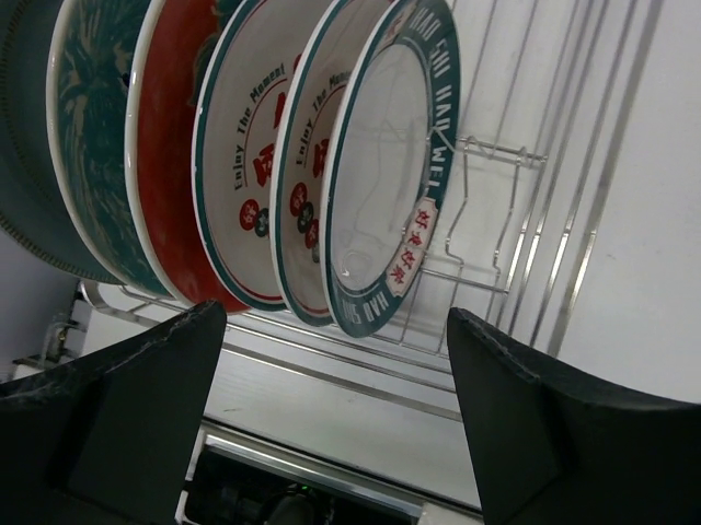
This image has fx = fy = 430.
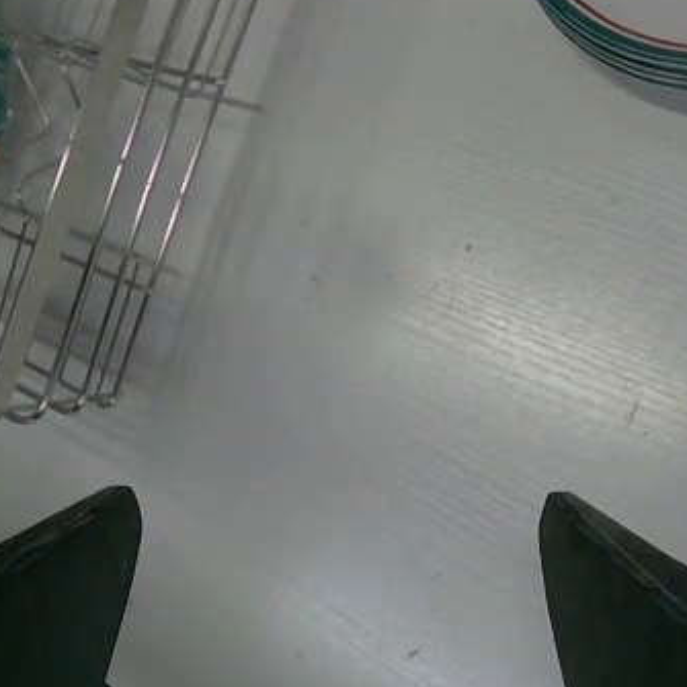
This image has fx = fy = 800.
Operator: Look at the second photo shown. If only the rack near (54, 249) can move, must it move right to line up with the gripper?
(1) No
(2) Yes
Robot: 2
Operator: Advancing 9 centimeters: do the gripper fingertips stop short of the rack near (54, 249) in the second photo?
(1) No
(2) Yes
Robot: 2
